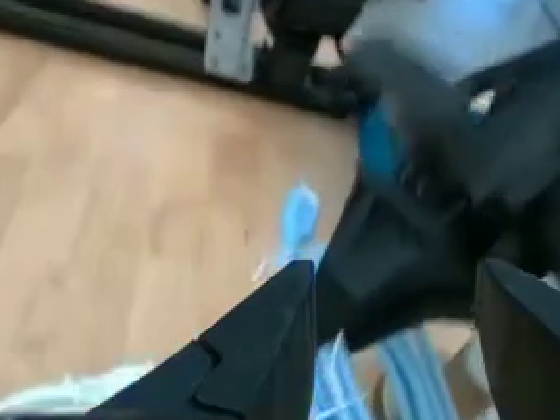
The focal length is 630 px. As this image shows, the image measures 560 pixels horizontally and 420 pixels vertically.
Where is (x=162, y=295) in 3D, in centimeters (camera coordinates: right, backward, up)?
(-8.1, -45.2, -6.0)

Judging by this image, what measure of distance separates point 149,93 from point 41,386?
303 millimetres

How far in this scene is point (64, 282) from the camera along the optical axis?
43.5 cm

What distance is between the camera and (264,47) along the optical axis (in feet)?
2.15

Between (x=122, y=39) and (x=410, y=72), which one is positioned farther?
(x=122, y=39)

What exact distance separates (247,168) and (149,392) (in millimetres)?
505

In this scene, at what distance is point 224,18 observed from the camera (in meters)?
0.68

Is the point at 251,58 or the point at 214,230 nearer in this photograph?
the point at 214,230

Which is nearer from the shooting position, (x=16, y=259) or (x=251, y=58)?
(x=16, y=259)

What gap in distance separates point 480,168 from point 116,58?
0.48 metres

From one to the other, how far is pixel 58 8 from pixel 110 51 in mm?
71

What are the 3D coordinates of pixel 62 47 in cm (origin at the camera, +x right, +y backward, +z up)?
(-20.4, -59.8, 15.4)

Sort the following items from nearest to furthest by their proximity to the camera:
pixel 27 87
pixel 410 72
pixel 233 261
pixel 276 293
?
pixel 276 293 < pixel 410 72 < pixel 233 261 < pixel 27 87

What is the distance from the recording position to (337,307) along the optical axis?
24.4 cm

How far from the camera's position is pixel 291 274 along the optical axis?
102 millimetres

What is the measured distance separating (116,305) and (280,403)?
379 millimetres

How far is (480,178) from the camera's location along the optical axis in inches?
8.40

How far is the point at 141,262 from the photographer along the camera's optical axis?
0.47 metres

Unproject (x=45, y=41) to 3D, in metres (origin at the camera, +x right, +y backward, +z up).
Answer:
(-0.219, -0.595, 0.158)

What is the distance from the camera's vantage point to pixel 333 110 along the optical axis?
25.79 inches

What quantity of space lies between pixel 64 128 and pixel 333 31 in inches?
10.67

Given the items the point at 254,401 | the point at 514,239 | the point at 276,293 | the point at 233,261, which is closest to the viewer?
the point at 254,401

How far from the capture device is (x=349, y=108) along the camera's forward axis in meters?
0.66
